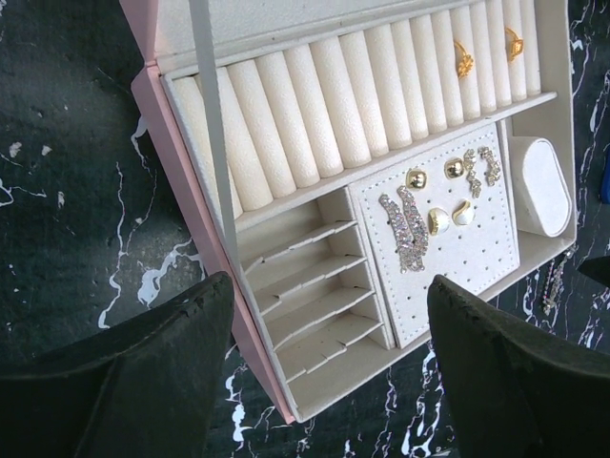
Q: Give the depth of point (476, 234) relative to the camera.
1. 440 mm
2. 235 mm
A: 2
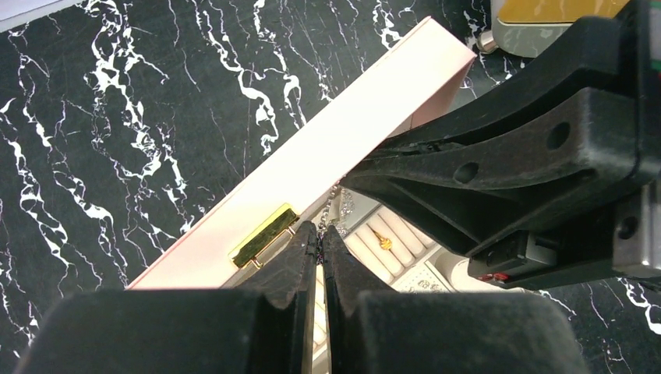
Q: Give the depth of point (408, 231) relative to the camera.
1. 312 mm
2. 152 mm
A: 1
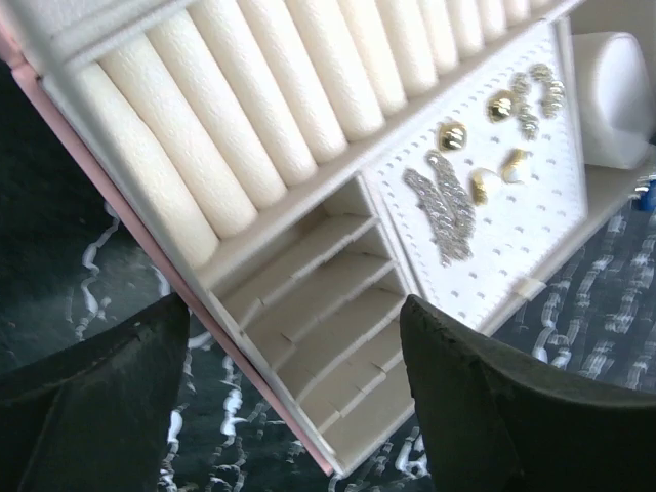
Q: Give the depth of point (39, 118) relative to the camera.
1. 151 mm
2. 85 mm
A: 1
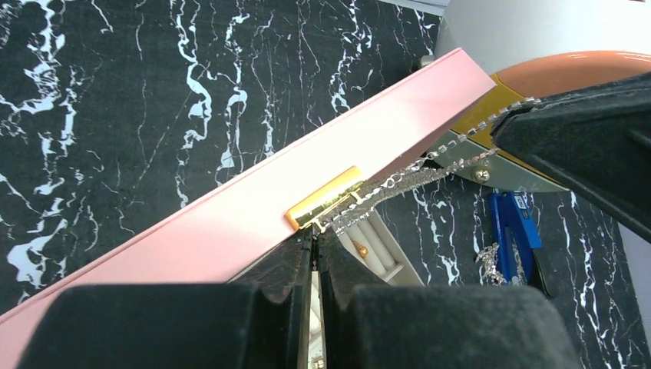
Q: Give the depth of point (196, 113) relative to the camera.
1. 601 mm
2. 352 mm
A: 2
